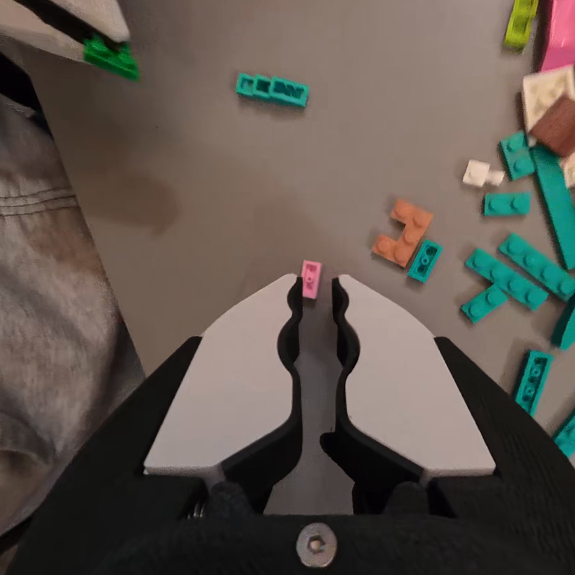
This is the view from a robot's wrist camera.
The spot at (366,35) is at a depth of 14.8 centimeters.
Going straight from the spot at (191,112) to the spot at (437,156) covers 11.6 centimeters.
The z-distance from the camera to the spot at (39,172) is 26.1 centimeters.
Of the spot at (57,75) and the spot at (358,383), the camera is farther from the spot at (57,75).
